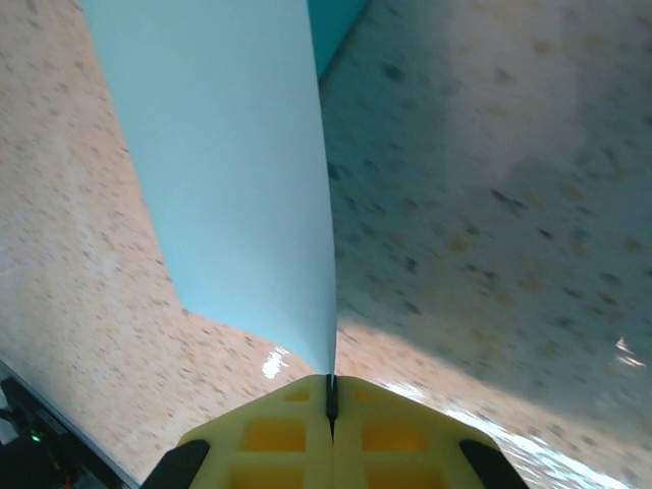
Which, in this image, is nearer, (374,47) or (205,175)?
(374,47)

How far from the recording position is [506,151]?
0.074m

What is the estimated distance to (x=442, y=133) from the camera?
0.079 m

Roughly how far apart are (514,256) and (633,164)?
25 millimetres

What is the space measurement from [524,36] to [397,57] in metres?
0.023

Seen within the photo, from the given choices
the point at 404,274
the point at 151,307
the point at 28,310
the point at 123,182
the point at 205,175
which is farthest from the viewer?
the point at 28,310

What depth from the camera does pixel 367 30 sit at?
0.261ft

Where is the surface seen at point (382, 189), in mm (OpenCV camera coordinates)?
(13, -13, 91)

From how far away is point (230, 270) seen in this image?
129 millimetres

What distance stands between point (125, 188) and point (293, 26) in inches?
4.13

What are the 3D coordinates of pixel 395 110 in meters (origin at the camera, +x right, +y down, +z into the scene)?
(0.014, -0.029, 0.083)

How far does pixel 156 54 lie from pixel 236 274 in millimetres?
68

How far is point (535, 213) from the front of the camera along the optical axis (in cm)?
7.5

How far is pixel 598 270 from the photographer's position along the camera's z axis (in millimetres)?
72

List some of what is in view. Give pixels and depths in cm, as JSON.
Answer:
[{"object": "sheet", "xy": [234, 173], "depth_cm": 10.7}]

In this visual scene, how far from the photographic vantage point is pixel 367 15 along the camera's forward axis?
0.079 m

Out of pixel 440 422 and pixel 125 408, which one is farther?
pixel 125 408

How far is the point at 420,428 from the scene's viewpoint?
0.221 ft
